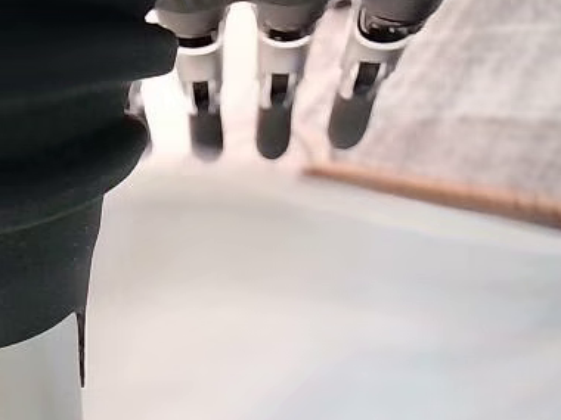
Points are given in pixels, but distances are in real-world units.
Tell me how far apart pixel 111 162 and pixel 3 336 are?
0.025 m

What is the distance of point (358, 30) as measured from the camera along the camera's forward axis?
0.453ft

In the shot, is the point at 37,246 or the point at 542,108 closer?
the point at 37,246

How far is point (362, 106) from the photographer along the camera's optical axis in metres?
0.184

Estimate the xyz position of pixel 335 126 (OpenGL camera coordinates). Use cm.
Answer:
(2.1, 3.3, -19.7)

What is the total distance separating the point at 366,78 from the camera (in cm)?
16.9

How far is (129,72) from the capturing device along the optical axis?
0.058 metres

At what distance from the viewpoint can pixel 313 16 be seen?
0.135m

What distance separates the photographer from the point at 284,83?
0.548 feet

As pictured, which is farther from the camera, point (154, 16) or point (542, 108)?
point (542, 108)

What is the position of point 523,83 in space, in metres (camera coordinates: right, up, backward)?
(0.308, 0.159, -0.683)

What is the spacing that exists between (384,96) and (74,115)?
0.807 metres

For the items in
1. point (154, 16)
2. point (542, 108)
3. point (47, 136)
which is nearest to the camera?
point (47, 136)

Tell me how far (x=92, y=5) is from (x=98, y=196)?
21 millimetres

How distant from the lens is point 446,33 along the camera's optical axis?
0.832 meters

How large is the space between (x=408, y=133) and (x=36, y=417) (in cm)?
72.4

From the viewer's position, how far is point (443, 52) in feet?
2.647

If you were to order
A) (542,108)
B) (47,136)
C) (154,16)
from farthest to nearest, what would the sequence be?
(542,108) → (154,16) → (47,136)

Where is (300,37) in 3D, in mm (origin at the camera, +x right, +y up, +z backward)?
(5, 52, -152)

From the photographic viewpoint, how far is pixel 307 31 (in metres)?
0.150

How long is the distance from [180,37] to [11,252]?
7.9 cm

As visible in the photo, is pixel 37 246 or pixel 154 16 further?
pixel 154 16
